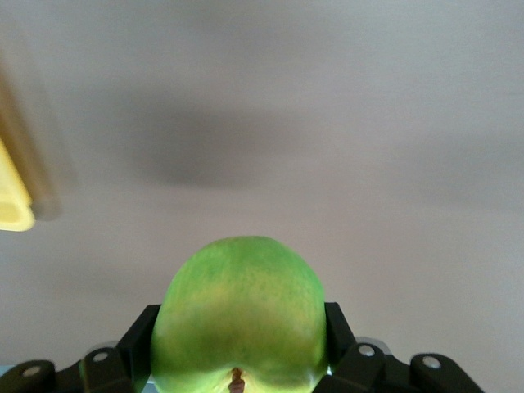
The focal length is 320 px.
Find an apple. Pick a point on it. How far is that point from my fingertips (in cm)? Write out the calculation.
Where the fingertips would meet: pixel (243, 313), depth: about 16.4 cm
Apple: pixel (239, 327), depth: about 11.4 cm
Ahead = object depth - fingertip depth = 11.4 - 16.4 = -5.0 cm
Right of the fingertips: about 0.2 cm
Down from the fingertips: about -1.3 cm
Total distance = sqrt(ahead^2 + right^2 + down^2) = sqrt((-5.0)^2 + 0.2^2 + (-1.3)^2) = 5.2 cm
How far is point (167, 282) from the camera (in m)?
0.507
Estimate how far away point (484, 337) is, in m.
0.506
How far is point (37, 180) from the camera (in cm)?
40.7
